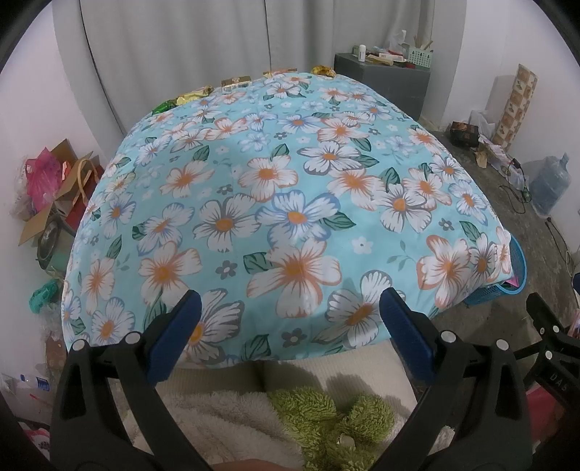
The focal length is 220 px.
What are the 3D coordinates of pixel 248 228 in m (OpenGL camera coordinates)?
(-0.039, 0.001, -0.204)

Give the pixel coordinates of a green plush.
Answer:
(326, 424)

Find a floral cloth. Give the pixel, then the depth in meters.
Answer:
(286,202), 0.219 meters

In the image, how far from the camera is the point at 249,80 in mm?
447

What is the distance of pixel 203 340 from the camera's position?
14.1 centimetres

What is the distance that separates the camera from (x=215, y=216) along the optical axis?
0.705 feet

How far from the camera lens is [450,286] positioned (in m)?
0.17

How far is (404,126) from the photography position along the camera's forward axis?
12.17 inches

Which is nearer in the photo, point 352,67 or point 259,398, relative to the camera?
point 259,398

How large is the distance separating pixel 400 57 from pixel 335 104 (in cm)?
117.6

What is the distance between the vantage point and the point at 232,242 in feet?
0.65

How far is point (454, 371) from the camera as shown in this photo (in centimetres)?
4.4

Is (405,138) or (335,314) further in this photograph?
(405,138)

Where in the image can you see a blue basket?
(515, 279)

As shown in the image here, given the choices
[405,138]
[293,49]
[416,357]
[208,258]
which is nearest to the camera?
[416,357]

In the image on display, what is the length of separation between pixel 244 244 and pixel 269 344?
0.292ft

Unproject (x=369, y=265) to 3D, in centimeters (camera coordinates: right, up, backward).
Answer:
(6.3, -2.8, -16.8)

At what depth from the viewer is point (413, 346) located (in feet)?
0.23

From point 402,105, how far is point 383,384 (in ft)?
4.92

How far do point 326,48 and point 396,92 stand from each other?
492 mm
